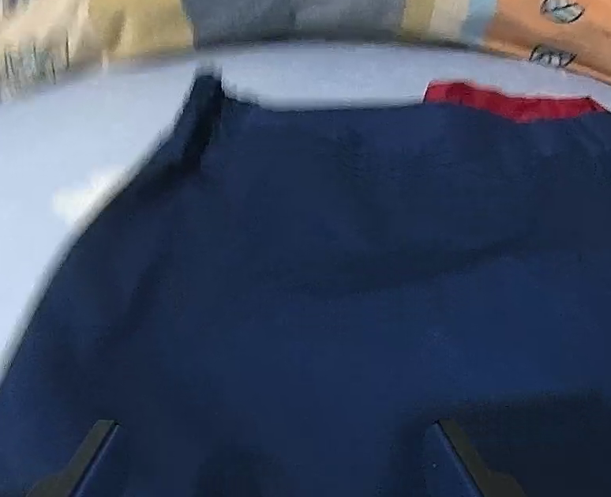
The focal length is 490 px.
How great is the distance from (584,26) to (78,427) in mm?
532

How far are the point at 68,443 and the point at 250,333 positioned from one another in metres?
0.083

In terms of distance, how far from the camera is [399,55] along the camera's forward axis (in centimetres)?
44.4

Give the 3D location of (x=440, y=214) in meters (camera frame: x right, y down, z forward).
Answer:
(0.066, -0.017, 0.233)

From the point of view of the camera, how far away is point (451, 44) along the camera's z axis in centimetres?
46.5

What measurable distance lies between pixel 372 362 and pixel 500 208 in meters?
0.116

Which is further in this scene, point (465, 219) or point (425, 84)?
point (425, 84)

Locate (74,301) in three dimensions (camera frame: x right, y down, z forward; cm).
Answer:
(-10.2, 2.2, 19.7)

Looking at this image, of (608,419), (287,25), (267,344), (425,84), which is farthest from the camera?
(287,25)

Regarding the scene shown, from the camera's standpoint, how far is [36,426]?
158mm

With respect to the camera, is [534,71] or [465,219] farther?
[534,71]

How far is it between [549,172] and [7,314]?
1.044 ft

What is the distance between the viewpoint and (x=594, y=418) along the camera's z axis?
0.457 feet

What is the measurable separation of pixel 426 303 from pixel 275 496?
97 millimetres

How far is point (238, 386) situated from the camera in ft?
0.555

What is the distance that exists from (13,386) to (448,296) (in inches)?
7.30

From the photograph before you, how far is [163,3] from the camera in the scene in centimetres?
44.7

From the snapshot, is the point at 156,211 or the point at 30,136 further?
the point at 30,136

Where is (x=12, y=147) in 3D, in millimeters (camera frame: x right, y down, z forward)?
(-268, -100, 385)

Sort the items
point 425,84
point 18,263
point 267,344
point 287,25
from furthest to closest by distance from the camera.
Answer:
1. point 287,25
2. point 425,84
3. point 18,263
4. point 267,344

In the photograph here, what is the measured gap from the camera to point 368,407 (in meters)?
0.157

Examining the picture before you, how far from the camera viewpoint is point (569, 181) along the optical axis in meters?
0.249

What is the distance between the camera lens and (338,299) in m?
0.196
